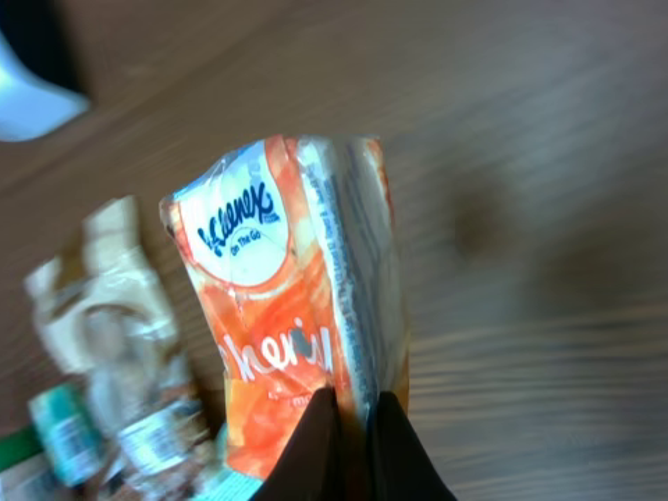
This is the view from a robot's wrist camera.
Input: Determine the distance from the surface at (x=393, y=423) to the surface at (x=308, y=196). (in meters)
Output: It's about 0.04 m.
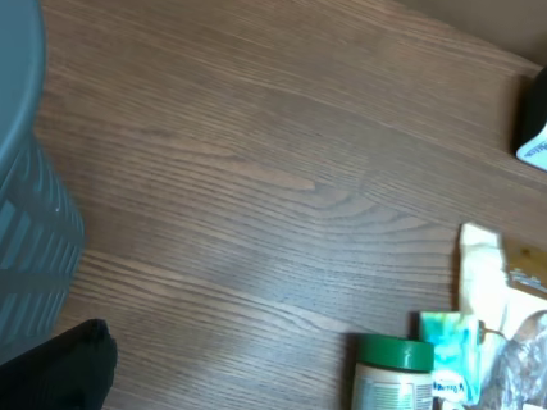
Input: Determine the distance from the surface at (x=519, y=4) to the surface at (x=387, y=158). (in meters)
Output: It's about 0.24 m.
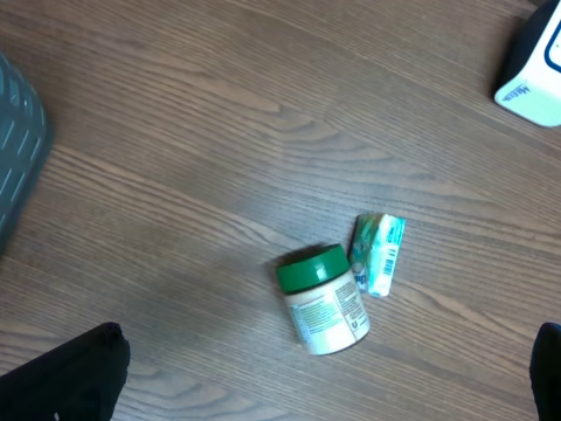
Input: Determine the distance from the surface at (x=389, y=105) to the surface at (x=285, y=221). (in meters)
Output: It's about 0.17 m.
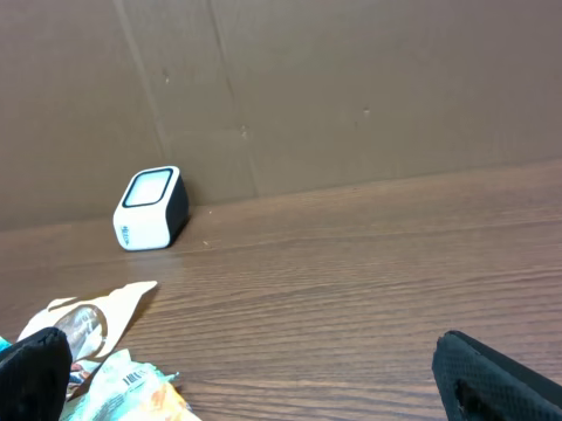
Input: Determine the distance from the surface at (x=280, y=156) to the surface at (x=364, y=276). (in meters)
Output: It's about 0.29 m.
